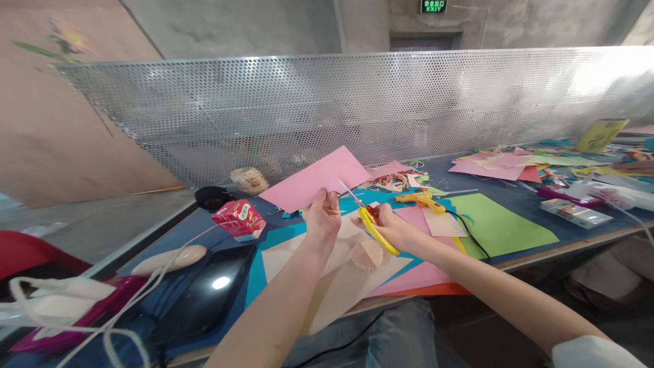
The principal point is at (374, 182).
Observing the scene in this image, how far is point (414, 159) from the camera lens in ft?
2.568

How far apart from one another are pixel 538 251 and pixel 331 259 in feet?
1.248

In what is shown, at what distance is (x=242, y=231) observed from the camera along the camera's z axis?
34.9cm

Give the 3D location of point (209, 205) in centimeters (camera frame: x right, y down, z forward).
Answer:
(-49.2, 9.0, 48.3)

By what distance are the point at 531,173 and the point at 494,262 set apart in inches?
19.36

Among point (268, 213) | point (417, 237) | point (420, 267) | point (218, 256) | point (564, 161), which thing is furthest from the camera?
point (564, 161)

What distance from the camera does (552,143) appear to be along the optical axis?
0.851m

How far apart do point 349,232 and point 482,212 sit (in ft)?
1.085

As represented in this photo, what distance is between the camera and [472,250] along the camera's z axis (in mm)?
304

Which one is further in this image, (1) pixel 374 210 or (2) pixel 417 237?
(1) pixel 374 210

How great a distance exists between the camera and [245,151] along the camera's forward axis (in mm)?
605

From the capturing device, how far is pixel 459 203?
17.39 inches

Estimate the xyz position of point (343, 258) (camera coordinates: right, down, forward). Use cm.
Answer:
(-5.7, 18.7, 30.0)

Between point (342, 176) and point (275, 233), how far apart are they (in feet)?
0.892

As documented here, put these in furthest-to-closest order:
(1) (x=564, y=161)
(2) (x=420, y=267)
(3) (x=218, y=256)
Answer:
(1) (x=564, y=161), (3) (x=218, y=256), (2) (x=420, y=267)

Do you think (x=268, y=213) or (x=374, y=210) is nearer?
(x=374, y=210)

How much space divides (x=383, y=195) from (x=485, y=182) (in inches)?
13.69

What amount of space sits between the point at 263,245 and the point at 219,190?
360mm

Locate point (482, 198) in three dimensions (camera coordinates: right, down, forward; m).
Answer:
(0.307, 0.062, 0.455)

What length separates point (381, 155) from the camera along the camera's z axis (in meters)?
0.733

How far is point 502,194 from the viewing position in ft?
1.536

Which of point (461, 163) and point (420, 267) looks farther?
point (461, 163)

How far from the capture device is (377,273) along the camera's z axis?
0.271 metres
